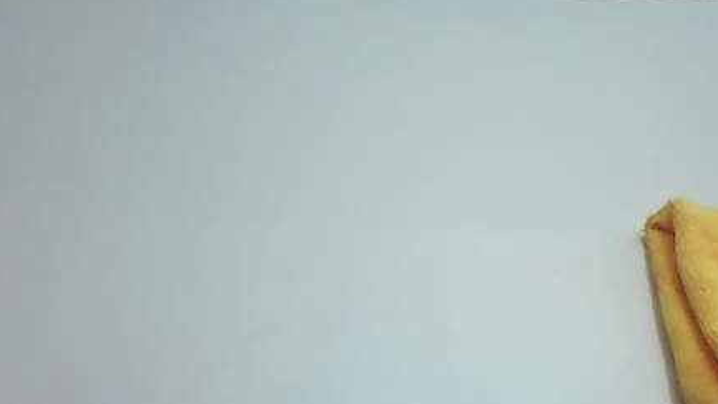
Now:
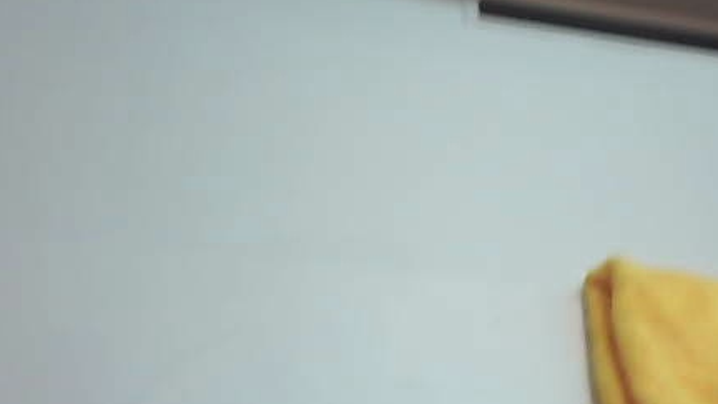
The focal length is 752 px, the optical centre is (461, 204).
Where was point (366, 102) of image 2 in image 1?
[406, 69]
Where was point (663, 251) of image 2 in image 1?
out of view
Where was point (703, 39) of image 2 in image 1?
out of view
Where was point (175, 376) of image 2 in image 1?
[234, 340]
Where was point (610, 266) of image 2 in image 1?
[672, 208]
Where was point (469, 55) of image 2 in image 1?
[508, 17]
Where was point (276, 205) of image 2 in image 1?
[323, 173]
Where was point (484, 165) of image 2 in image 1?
[531, 121]
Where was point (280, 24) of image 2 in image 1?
[315, 2]
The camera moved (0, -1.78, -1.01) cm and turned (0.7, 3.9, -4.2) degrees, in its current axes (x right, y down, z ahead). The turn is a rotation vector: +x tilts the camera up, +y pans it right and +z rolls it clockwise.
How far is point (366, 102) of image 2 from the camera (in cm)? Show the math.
Same point in image 1: (406, 69)
Lens distortion: small
Corrected for the turn = (406, 69) rotated by (-0.7, -3.9, 4.2) degrees = (364, 72)
Shift in y = 72 - 102 = -30 px
Pixels from centre = 72 - 204 = -132 px
Depth = (focal length · move down - pixels from centre · move ahead) / shift = (752 · (-1.78) - (-132) · (-1.01)) / (-30) = (-1338.56 - 133.32) / (-30) = -1471.88 / (-30) = 49.1 cm
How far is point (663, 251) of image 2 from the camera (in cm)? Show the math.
Same point in image 1: out of view, so can't triangulate
Depth by eye ≈ 41.2 cm
